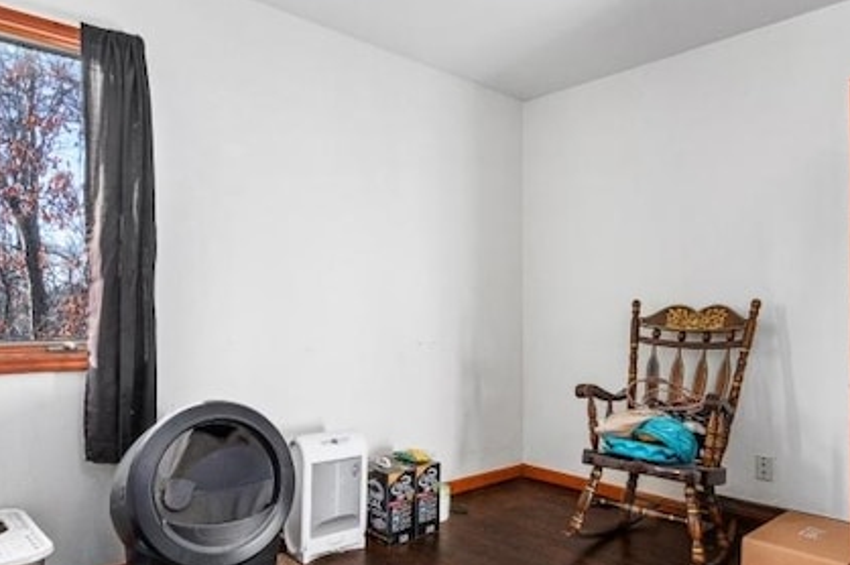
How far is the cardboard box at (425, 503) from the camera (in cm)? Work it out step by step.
Edges: (428, 461), (427, 535)
Physical size ≈ 34.7 cm
Size in pixels = √((428 - 427)² + (535 - 461)²) = 74 px
Focal length ≈ 640 px
Distance = focal length · physical size / size in pixels = 640 · 34.7 / 74 = 300.1 cm
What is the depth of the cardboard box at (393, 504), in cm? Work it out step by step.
Edges: (392, 465), (390, 544)
Physical size ≈ 35.4 cm
Size in pixels = √((392 - 390)² + (544 - 465)²) = 79 px
Distance = focal length · physical size / size in pixels = 640 · 35.4 / 79 = 286.8 cm
